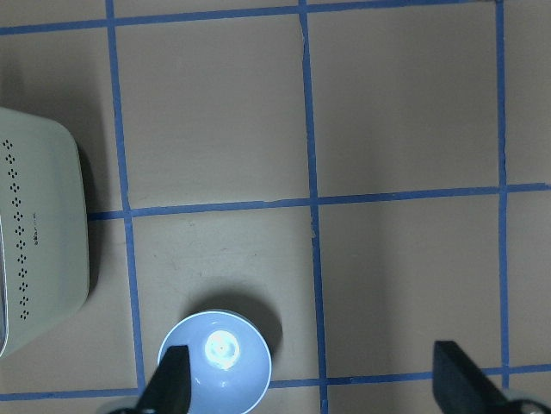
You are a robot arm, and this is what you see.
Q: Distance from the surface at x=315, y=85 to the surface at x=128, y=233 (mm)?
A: Close to 302 mm.
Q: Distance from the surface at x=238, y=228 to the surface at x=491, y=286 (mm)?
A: Close to 333 mm.
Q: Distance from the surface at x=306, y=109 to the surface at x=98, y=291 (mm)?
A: Close to 356 mm.
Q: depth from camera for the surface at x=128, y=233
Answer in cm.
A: The surface at x=128, y=233 sits about 51.2 cm away.
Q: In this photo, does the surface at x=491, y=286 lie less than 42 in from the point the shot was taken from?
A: Yes
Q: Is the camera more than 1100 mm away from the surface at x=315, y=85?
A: No
